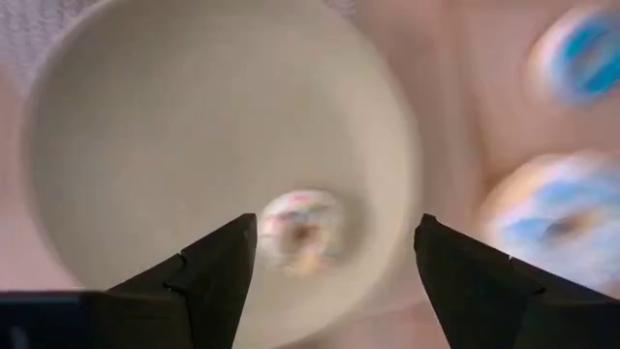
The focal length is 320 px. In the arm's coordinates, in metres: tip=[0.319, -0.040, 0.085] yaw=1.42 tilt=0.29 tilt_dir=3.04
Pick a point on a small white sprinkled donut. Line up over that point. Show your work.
Small white sprinkled donut: pixel (302, 231)
Going straight down, the gripper lands at: (333, 204)
Error right in the picture ≈ -0.017 m
Error up in the picture ≈ -0.015 m
Picture right, in the arm's axes = (cos(yaw), sin(yaw)) = (cos(1.42), sin(1.42)) = (0.150, 0.989)
Picture up, in the arm's axes = (-sin(yaw), cos(yaw)) = (-0.989, 0.150)
Move = error right × picture right + error up × picture up = -0.017 × (0.150, 0.989) + (-0.015) × (-0.989, 0.150) = (0.012, -0.019) m
Goal = tip + move = (0.319, -0.040) + (0.012, -0.019) = (0.331, -0.059) m
Length of the move = √(0.012² + (-0.019)²) = 0.022 m
Lined up already (within 0.02 m)? 0.022 ≥ 0.02, so no
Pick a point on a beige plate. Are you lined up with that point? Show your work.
Beige plate: pixel (146, 145)
Going straight down, the gripper lands at: (333, 204)
Error right in the picture ≈ -0.105 m
Error up in the picture ≈ 0.034 m
Picture right, in the arm's axes = (cos(yaw), sin(yaw)) = (cos(1.42), sin(1.42)) = (0.150, 0.989)
Picture up, in the arm's axes = (-sin(yaw), cos(yaw)) = (-0.989, 0.150)
Move = error right × picture right + error up × picture up = -0.105 × (0.150, 0.989) + 0.034 × (-0.989, 0.150) = (-0.049, -0.099) m
Goal = tip + move = (0.319, -0.040) + (-0.049, -0.099) = (0.270, -0.139) m
Length of the move = √((-0.049)² + (-0.099)²) = 0.110 m
Lined up (within 0.02 m)? 0.110 ≥ 0.02, so no
